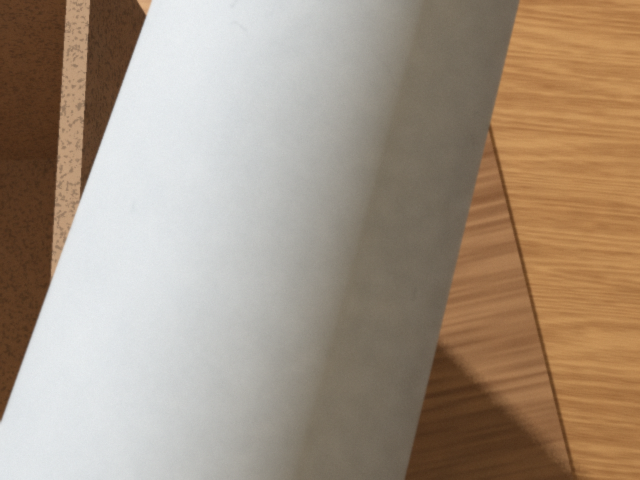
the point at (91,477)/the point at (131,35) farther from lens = point at (131,35)
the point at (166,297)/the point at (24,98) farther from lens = point at (24,98)
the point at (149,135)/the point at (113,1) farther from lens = point at (113,1)
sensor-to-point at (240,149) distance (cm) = 22
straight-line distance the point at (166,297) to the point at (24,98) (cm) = 41
